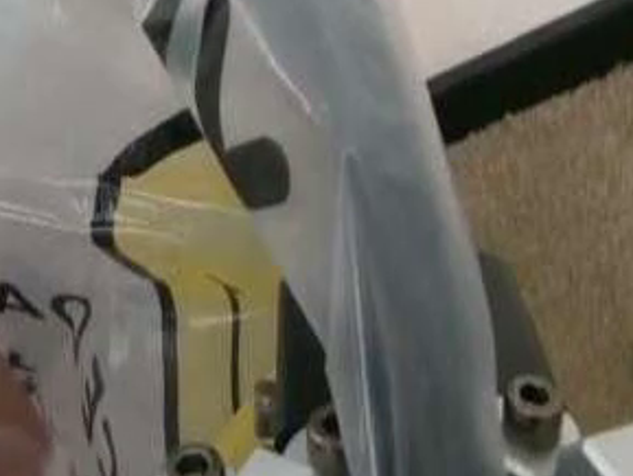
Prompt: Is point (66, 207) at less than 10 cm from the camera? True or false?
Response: false

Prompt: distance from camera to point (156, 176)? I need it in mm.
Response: 131 mm

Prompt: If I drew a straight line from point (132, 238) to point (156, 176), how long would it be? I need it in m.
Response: 0.012 m

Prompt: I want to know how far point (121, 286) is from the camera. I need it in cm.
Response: 14.5 cm

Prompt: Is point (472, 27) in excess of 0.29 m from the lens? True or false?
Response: true

